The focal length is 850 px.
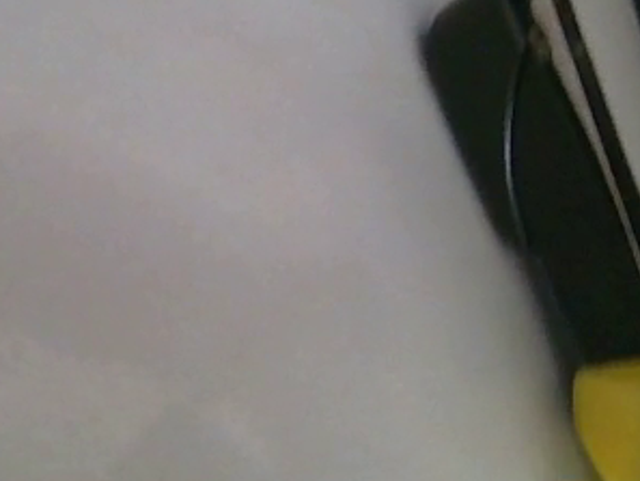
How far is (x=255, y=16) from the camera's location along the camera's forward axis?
0.606 feet

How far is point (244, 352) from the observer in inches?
6.18

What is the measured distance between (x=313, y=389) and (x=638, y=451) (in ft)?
0.222

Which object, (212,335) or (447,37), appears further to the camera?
(447,37)

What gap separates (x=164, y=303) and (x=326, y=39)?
0.080 m

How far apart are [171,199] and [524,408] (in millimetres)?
97

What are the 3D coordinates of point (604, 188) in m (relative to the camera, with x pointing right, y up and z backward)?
(0.063, 0.012, -0.204)

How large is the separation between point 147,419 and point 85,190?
0.134 feet

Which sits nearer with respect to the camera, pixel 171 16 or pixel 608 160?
pixel 171 16

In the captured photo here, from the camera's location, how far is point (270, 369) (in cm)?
16.0

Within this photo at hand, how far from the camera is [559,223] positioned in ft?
0.683

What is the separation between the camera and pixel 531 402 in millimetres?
203

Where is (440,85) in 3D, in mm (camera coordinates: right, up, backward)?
(29, 39, -217)

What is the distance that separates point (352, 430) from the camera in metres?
0.168

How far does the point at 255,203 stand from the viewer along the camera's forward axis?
16.9 cm

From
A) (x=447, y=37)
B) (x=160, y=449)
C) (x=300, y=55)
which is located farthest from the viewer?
(x=447, y=37)

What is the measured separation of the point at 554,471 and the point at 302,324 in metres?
0.074

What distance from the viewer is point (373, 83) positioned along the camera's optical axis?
0.664 feet

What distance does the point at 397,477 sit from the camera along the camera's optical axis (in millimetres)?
172

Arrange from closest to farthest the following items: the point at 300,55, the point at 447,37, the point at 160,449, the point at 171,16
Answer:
1. the point at 160,449
2. the point at 171,16
3. the point at 300,55
4. the point at 447,37

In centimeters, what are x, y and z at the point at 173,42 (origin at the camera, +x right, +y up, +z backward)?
(-3.0, 4.0, -16.8)

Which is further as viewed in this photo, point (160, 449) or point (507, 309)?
point (507, 309)

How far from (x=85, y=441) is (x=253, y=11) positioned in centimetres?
10.0
